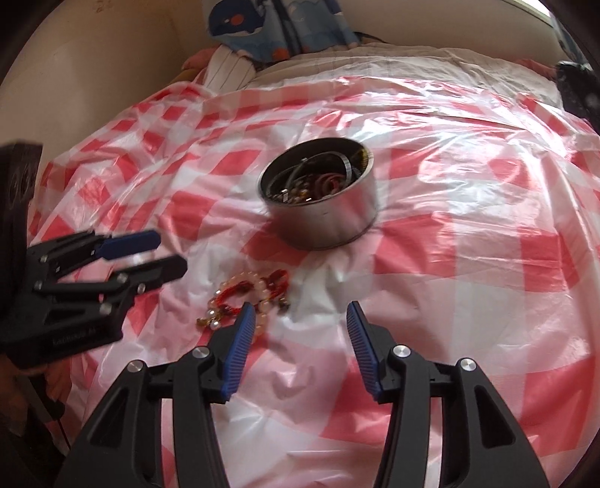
How far does the camera sit from point <181, 313>? Answer in a sentence.
Point <181, 313> appears at a camera distance of 167 mm.
How far into the scene is point <103, 243>, counting from the camera? Answer in a sentence.
The distance between the camera and point <103, 243> comes out to 130 mm.
From this vantage point, how far off is point <345, 312>? Answer in a sentence.
Measured from the camera, point <345, 312> is 137 mm away.
Compute the depth of point <308, 342> in camera coordinates. Answer in a sentence.
Seen from the camera, point <308, 342> lies at a depth of 135 mm.
